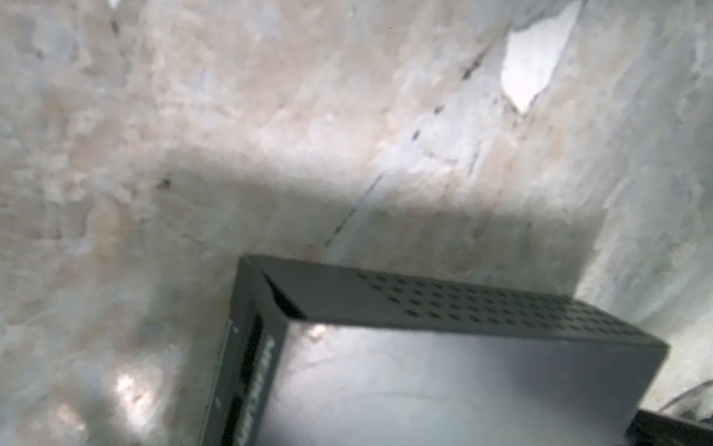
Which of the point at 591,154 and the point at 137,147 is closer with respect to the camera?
the point at 137,147

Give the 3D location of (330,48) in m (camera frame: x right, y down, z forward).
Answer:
(-0.005, -0.026, 0.084)

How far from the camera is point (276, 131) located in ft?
0.270

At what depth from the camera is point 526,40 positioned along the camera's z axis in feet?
0.349

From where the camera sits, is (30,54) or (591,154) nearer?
(30,54)

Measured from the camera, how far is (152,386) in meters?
0.082

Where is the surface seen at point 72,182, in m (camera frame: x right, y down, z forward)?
(-0.042, -0.006, 0.066)

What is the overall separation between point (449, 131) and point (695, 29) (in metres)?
0.068

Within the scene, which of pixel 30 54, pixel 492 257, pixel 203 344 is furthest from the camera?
pixel 492 257

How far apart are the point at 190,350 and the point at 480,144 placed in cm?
6.9

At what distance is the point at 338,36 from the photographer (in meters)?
0.084

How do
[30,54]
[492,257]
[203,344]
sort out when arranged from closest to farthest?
[30,54], [203,344], [492,257]

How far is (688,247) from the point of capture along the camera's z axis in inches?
6.56

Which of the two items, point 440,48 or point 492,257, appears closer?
point 440,48

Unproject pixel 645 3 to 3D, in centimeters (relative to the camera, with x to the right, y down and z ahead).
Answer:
(5.7, -4.1, 12.1)

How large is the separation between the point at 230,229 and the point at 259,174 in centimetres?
1.0

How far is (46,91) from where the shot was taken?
0.201 feet

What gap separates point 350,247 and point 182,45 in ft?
0.153

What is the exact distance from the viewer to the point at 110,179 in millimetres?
69

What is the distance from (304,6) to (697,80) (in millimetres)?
106

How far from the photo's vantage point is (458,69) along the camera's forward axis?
100 millimetres

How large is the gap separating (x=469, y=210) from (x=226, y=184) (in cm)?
5.6

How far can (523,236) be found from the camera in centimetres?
12.5
